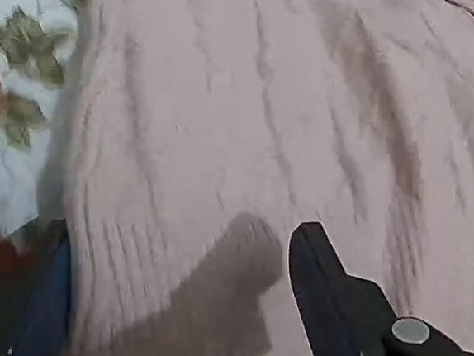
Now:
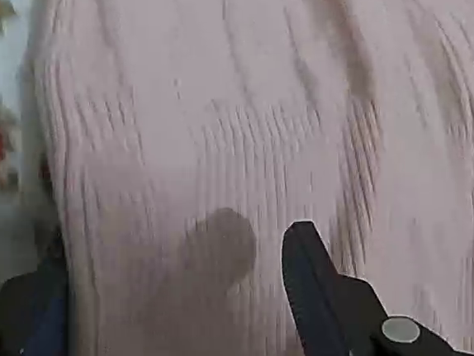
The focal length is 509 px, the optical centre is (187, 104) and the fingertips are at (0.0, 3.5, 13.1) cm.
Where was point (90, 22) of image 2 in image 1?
[123, 120]
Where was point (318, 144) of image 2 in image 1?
[362, 247]
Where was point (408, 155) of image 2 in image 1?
[449, 242]
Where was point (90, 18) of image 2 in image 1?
[122, 115]
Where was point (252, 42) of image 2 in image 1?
[292, 132]
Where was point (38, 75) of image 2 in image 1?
[68, 195]
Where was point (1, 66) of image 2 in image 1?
[31, 188]
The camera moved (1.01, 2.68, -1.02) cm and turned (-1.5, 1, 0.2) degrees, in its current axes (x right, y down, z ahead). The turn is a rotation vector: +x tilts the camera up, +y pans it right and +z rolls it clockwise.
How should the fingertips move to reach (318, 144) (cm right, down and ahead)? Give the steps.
Match in image 1: (362, 247)
Lens distortion: too large to triangulate
Depth by eye ≈ 15.8 cm
Right of the camera = (x − centre x) × depth ÷ focal length = (318 − 187) × 15.8 ÷ 509 = 4.1 cm
Down from the camera = (y − centre y) × depth ÷ focal length = (144 − 104) × 15.8 ÷ 509 = 1.2 cm
Offset = (right, down, depth) − fingertips = (4.1, 1.2, 15.8) − (0.0, 3.5, 13.1) = (4.1, -2.3, 2.7) cm
Is that point where the fingertips would close? no
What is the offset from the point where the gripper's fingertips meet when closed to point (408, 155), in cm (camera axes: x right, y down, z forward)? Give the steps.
Match in image 1: (449, 242)
Lens distortion: too large to triangulate
Depth by eye ≈ 17.6 cm
Right of the camera ≈ 8.2 cm
Down from the camera ≈ 1.9 cm
Offset = (right, down, depth) − fingertips = (8.2, 1.9, 17.6) − (0.0, 3.5, 13.1) = (8.2, -1.6, 4.5) cm
Is that point where the fingertips would close? no
